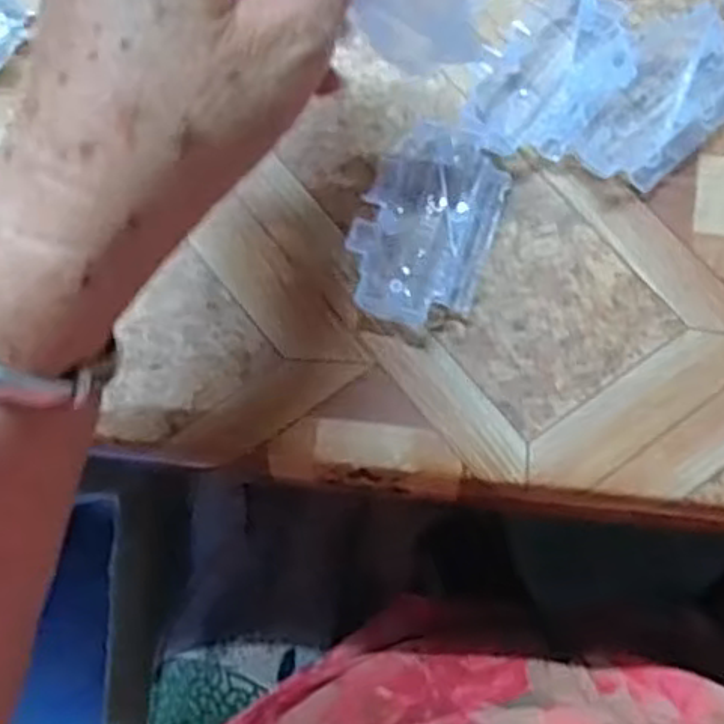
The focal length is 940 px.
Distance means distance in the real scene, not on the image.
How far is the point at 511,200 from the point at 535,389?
0.215 feet

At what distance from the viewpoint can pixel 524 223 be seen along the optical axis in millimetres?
320

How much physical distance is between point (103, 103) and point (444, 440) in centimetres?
15.7

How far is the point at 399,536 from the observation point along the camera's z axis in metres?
0.456

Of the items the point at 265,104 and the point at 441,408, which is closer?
the point at 265,104

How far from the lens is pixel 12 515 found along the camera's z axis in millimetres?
237

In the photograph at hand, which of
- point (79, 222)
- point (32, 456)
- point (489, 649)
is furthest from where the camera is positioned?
point (489, 649)

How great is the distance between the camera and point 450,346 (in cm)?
31.5

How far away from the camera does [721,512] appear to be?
29.9 centimetres

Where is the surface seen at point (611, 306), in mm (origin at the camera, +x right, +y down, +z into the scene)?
(84, -19, 312)

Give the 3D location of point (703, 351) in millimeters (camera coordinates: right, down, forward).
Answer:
(113, -4, 305)

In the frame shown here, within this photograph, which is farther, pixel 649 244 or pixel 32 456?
pixel 649 244

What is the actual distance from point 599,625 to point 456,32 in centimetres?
31.5

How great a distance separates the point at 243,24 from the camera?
21.0cm

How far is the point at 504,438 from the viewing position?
307 millimetres

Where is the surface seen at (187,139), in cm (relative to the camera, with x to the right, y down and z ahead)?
(-3.9, -5.0, 20.9)

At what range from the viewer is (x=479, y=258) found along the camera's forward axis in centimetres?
31.7

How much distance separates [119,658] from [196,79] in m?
0.474

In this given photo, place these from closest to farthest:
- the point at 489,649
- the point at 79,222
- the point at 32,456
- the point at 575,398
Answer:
1. the point at 79,222
2. the point at 32,456
3. the point at 575,398
4. the point at 489,649

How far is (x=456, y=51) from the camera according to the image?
27.3 cm

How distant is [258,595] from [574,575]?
17.5 centimetres

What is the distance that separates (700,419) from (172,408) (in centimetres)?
17.3

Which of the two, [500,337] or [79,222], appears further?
[500,337]
